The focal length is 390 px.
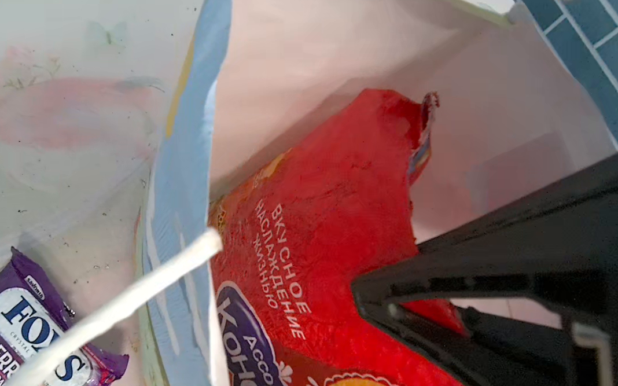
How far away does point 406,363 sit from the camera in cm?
13.5

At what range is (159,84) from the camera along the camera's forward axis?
1.329 feet

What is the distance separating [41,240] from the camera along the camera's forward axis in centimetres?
30.8

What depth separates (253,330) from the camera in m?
0.16

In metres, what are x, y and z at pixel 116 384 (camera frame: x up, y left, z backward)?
(-0.151, 0.162, -0.292)

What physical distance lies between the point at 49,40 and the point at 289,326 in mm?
399

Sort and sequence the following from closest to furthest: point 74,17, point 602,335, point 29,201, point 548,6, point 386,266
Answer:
point 602,335
point 386,266
point 29,201
point 74,17
point 548,6

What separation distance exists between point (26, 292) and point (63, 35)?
259 millimetres

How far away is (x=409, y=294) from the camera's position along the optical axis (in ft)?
0.41

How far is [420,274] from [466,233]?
0.02m

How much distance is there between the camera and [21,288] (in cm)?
27.4

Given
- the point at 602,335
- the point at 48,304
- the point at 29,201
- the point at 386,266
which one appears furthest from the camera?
the point at 29,201

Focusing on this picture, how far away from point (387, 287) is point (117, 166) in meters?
0.32

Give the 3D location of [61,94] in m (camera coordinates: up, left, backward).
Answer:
(0.093, 0.251, -0.361)

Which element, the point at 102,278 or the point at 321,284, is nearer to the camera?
the point at 321,284

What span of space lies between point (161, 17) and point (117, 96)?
11.1 cm

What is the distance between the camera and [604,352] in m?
0.09

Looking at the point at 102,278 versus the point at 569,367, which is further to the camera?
the point at 102,278

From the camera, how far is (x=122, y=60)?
0.40 meters

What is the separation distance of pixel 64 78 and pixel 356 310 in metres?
0.38

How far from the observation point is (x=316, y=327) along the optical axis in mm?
148

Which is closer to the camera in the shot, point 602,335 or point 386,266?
point 602,335

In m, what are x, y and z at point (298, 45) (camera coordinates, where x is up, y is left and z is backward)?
(0.050, 0.005, -0.149)
